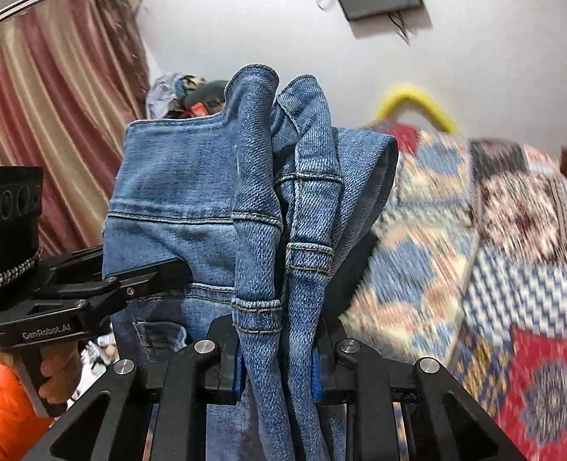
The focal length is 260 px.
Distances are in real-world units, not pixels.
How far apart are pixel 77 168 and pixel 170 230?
1677 millimetres

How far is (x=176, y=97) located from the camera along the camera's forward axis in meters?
1.623

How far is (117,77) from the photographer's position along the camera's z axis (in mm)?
1422

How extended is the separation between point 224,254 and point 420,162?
57.8cm

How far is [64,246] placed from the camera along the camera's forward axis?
3.921 feet

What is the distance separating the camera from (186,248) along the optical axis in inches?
5.68

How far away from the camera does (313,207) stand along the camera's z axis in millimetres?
85

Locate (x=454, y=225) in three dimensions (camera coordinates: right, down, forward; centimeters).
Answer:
(29.1, -0.9, 38.2)

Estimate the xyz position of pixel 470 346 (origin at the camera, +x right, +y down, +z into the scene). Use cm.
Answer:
(22.5, 13.7, 23.4)

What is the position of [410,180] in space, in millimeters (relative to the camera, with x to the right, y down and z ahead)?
(283, -112, 533)

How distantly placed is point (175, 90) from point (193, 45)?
37.0cm

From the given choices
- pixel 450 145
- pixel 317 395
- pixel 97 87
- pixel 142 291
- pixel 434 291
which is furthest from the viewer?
pixel 97 87

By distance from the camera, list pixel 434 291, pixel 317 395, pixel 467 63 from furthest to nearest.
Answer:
1. pixel 467 63
2. pixel 434 291
3. pixel 317 395

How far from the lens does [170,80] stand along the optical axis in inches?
64.53

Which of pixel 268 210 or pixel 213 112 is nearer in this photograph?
pixel 268 210

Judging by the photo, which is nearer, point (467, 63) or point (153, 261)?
point (153, 261)

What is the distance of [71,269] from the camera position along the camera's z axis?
0.510ft

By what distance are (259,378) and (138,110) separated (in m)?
2.107

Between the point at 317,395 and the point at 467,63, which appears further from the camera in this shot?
the point at 467,63

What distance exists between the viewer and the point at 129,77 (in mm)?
1511

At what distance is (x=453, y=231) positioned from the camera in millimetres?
360

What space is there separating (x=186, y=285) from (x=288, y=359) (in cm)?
8.6

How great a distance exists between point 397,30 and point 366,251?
1.213 metres
